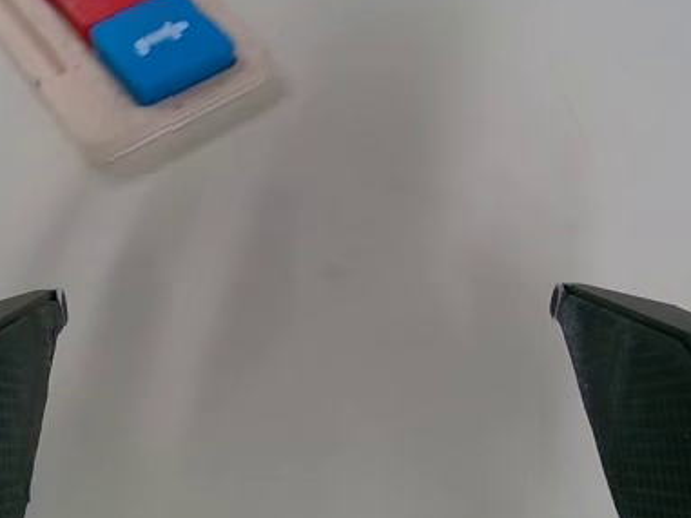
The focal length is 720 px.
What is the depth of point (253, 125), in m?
0.191
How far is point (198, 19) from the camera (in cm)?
20.0
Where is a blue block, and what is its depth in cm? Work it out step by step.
Position in the image: (162, 46)
Edge pixels: (113, 70), (211, 22)
Apparent size = √((211 − 113)² + (70 − 22)²) = 109 px
Actual size ≈ 3.0 cm
Distance = focal length × actual size / apparent size = 720 × 3.0 / 109 = 19.8 cm
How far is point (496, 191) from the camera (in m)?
0.177
